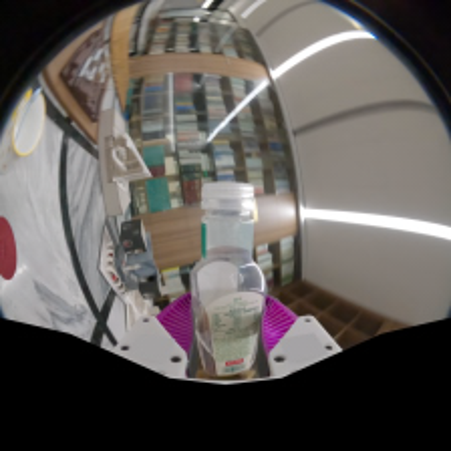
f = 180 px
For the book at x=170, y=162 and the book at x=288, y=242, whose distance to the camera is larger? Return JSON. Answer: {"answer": "book at x=288, y=242"}
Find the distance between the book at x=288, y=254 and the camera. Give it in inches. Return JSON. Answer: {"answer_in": 120.5}
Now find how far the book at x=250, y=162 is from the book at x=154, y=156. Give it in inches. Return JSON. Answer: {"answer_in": 55.8}
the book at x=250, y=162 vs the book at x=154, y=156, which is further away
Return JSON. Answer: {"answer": "book at x=250, y=162"}
